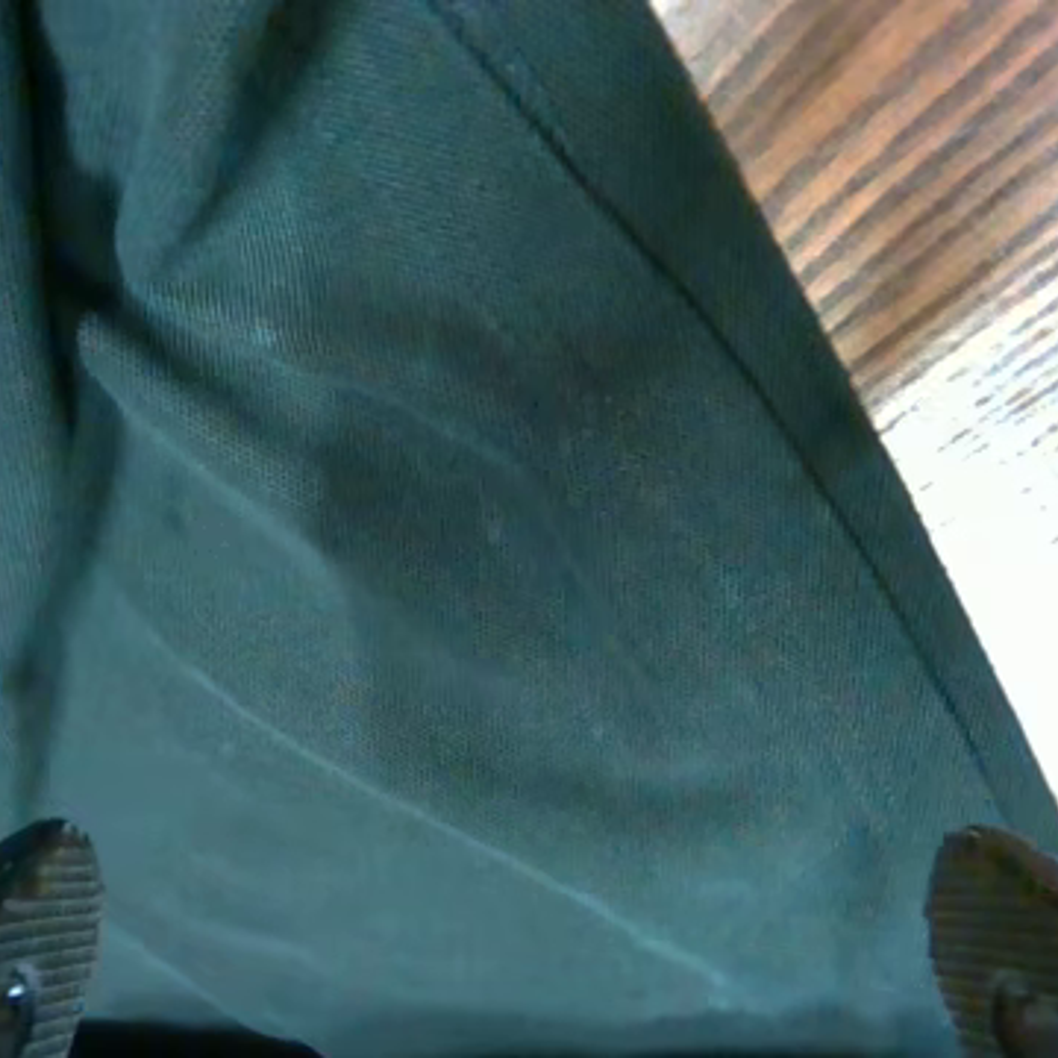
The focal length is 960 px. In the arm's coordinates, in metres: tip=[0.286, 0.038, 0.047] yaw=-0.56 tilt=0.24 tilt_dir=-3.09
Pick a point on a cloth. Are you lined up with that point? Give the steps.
Cloth: at (462, 498)
Where the gripper would land: (589, 559)
Gap right in the image ≈ -0.019 m
Gap up in the image ≈ 0.009 m
Image right, in the arm's axes = (cos(yaw), sin(yaw)) = (cos(-0.56), sin(-0.56)) = (0.847, -0.531)
Image up, in the arm's axes = (-sin(yaw), cos(yaw)) = (0.531, 0.847)
Move = gap right × image right + gap up × image up = -0.019 × (0.847, -0.531) + 0.009 × (0.531, 0.847) = (-0.011, 0.018) m
Target = tip + move = (0.286, 0.038) + (-0.011, 0.018) = (0.275, 0.056) m
Distance to move = √((-0.011)² + 0.018²) = 0.021 m
Lined up (within 0.02 m)? 0.021 ≥ 0.02, so no
